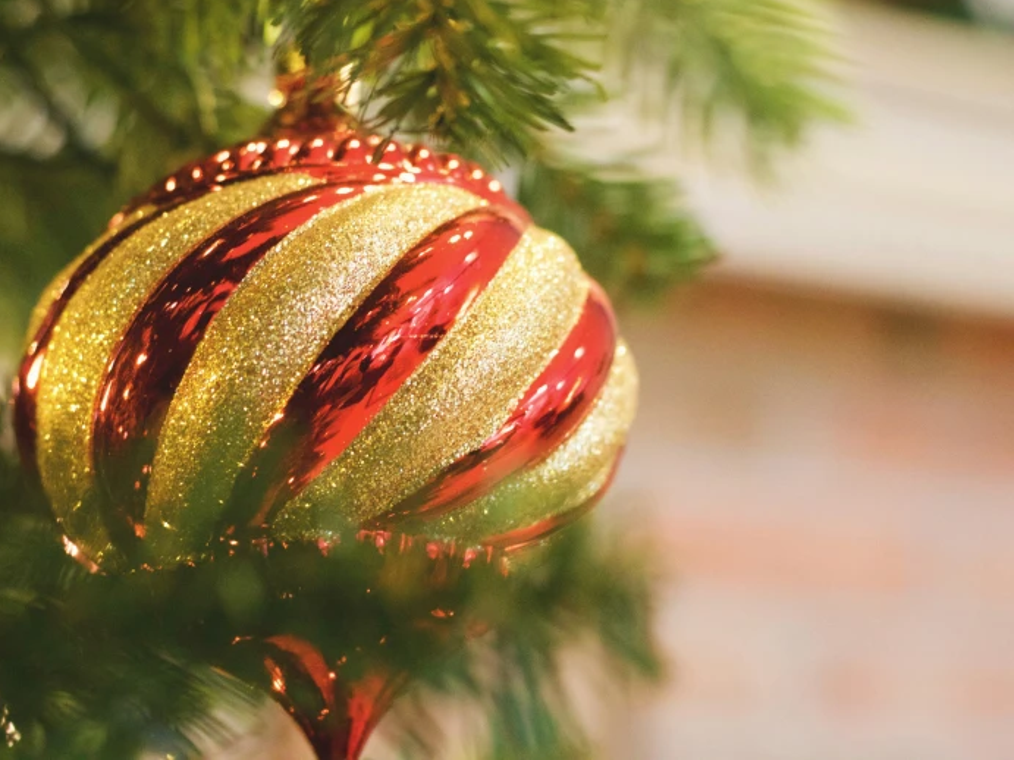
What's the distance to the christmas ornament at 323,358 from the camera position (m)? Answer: Approximately 0.220 m.
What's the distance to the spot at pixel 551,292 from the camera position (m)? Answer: Approximately 0.235 m.
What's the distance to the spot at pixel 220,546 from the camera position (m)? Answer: Approximately 0.218 m.
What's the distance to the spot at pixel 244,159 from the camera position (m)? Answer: Approximately 0.245 m.
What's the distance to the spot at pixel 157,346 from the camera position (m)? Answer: Approximately 0.222 m.
